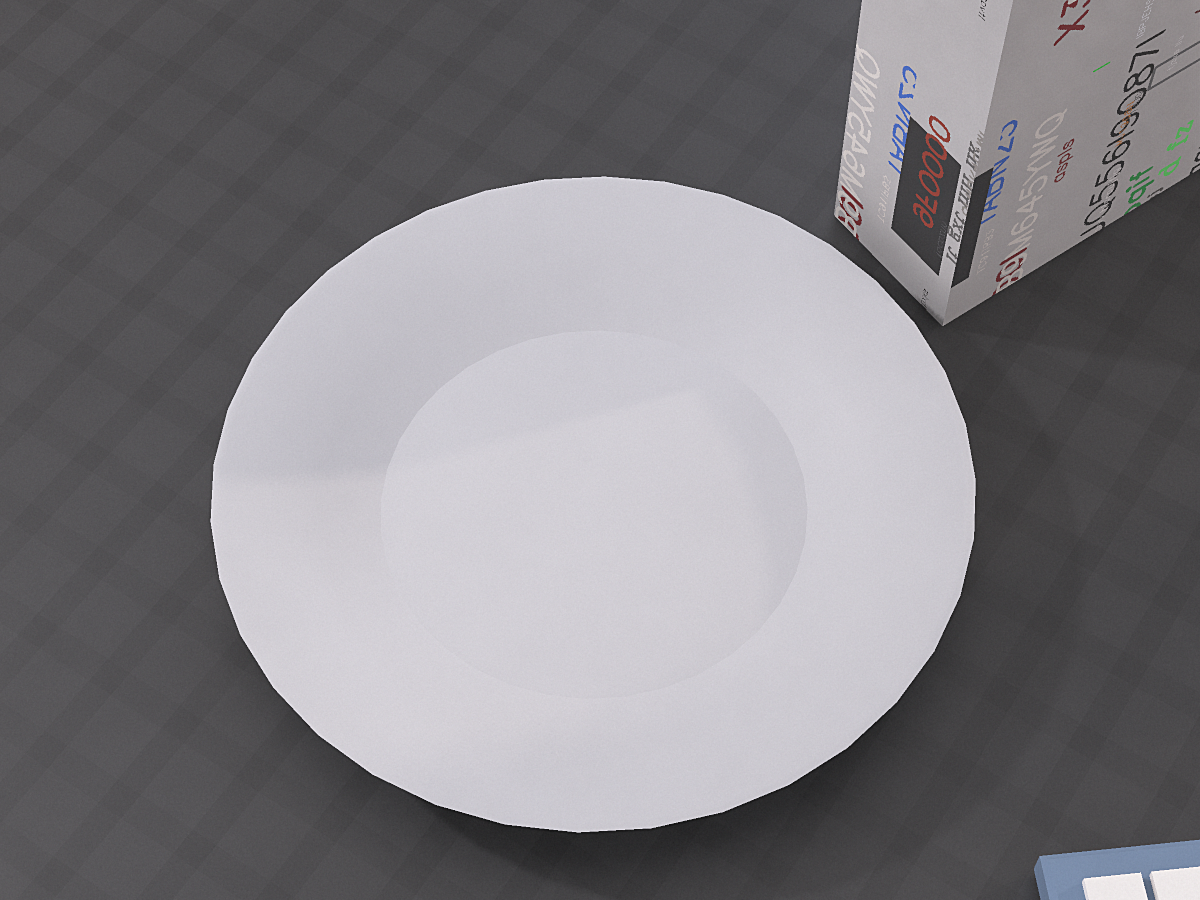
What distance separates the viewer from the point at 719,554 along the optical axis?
2.105 feet

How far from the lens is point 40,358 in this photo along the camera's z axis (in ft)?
2.26

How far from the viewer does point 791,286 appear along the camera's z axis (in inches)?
26.78

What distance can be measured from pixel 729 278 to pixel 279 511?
0.17m

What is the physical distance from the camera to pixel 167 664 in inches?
24.74

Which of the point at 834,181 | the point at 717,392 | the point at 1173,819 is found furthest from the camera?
the point at 834,181

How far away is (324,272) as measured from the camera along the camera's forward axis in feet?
2.32

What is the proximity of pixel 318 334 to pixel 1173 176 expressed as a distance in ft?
0.98

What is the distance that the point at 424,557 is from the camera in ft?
2.11

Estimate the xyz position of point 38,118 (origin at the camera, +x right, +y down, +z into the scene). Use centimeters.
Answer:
(-20.3, -12.0, 74.6)

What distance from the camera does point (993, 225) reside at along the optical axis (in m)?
0.66

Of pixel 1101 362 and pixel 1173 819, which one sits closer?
pixel 1173 819

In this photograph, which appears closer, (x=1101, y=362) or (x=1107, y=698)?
(x=1107, y=698)

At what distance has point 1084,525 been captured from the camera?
65.0 cm

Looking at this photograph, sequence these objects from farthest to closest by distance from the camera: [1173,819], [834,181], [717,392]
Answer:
[834,181] > [717,392] > [1173,819]

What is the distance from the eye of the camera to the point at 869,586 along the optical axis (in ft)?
2.05

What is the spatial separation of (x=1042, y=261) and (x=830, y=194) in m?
0.08

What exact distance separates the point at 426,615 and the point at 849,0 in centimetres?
29.8

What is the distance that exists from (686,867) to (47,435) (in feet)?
0.83

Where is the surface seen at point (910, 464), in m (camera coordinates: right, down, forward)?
(0.097, 0.005, 0.643)

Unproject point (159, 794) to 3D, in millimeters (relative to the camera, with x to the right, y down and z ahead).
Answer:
(-129, 101, 606)

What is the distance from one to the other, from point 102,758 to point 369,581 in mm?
95
